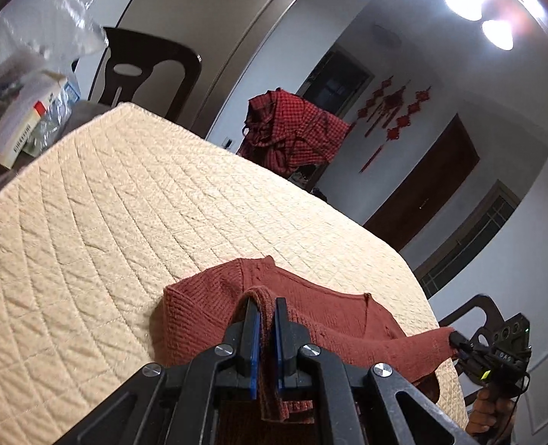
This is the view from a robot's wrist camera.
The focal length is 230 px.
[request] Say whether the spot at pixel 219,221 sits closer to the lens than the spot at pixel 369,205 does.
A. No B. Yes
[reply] B. Yes
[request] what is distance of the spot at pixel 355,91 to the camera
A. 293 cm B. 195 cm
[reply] A. 293 cm
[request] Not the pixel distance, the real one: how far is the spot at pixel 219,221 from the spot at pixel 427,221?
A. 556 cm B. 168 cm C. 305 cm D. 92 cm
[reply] C. 305 cm
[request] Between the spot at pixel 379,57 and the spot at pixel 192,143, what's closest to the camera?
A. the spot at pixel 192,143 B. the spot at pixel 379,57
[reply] A. the spot at pixel 192,143
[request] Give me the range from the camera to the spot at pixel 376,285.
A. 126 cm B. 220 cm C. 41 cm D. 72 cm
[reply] C. 41 cm
